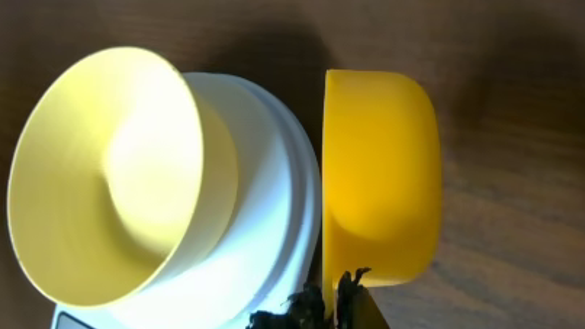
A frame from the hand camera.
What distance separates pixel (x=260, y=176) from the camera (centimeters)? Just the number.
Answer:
22.8
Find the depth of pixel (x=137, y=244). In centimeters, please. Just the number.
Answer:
25.2
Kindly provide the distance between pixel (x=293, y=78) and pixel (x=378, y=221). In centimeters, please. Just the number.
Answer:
17.7
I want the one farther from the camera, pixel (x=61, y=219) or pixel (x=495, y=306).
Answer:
pixel (x=61, y=219)
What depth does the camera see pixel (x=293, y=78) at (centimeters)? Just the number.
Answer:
27.8
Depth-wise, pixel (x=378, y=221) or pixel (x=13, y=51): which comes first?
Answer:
pixel (x=378, y=221)
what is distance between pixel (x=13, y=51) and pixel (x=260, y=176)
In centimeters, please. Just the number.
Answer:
30.4
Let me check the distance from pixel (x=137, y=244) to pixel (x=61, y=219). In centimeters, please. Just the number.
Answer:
4.0
